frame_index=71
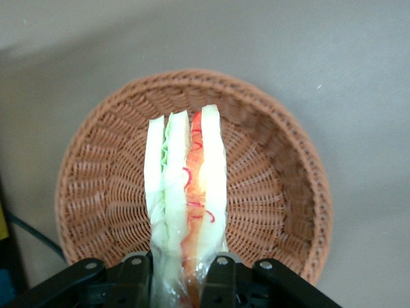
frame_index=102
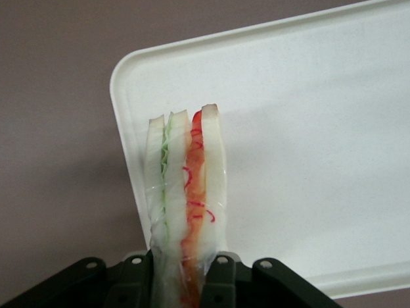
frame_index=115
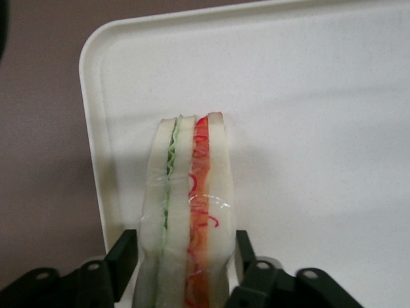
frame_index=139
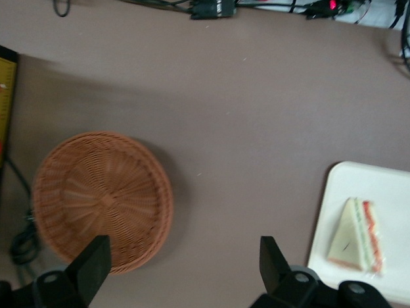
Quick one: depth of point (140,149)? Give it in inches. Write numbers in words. nineteen inches
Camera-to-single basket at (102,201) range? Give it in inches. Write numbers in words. twenty-two inches
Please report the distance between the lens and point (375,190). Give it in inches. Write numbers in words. twenty inches
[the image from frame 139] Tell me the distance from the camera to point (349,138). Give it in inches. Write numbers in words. twenty inches
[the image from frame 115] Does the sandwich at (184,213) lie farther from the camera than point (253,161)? no
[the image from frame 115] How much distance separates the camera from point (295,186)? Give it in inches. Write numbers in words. eight inches
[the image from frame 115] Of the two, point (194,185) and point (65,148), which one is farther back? point (65,148)
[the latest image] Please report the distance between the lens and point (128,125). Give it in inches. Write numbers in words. twenty-two inches
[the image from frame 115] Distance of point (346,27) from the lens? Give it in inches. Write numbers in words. seven inches
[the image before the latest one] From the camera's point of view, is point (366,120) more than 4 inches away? yes
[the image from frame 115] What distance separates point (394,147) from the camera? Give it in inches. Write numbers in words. seven inches
